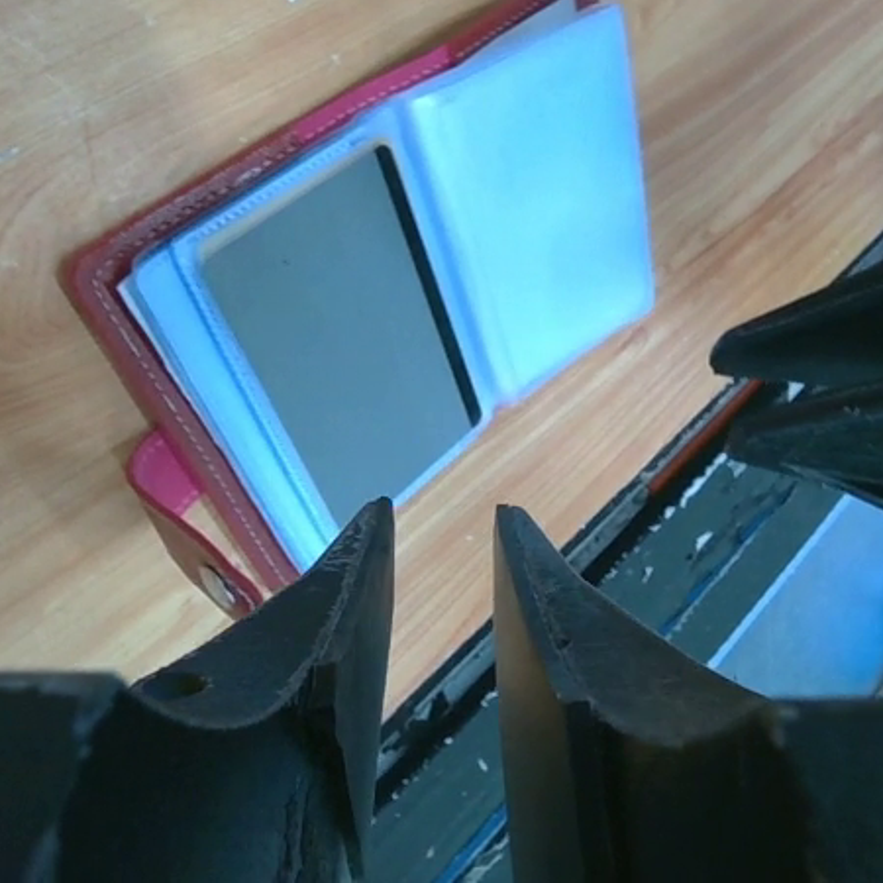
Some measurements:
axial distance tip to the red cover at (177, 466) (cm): 3
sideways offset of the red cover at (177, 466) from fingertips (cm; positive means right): -6
